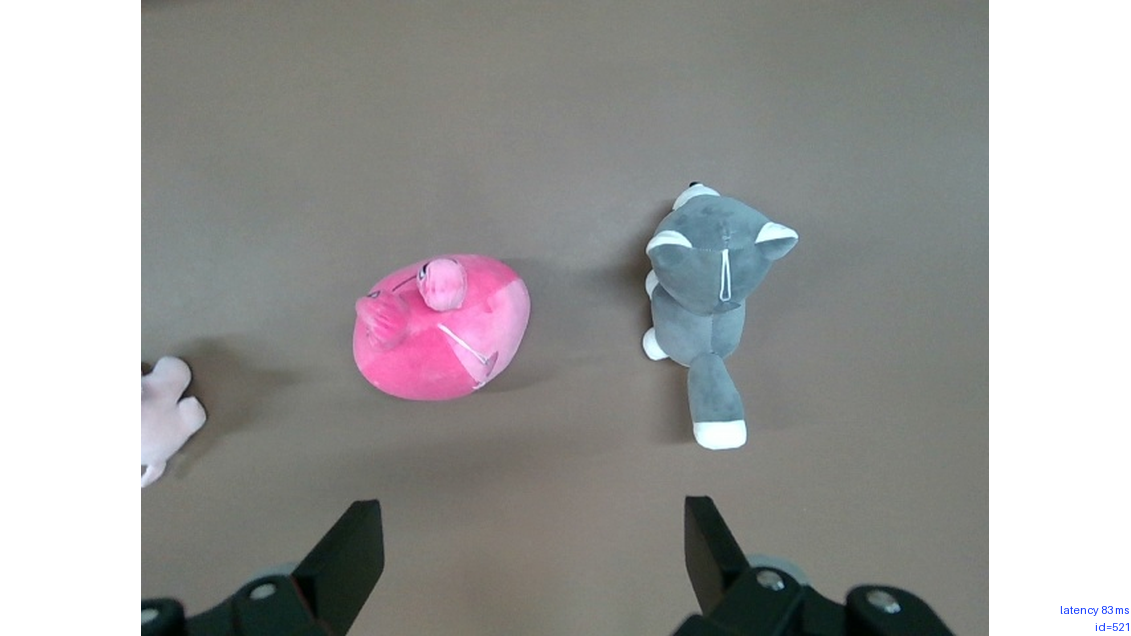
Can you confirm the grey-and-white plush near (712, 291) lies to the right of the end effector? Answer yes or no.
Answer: yes
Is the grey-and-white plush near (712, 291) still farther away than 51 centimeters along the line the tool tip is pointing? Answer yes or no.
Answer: no
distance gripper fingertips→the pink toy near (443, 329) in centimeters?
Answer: 32.5 centimeters
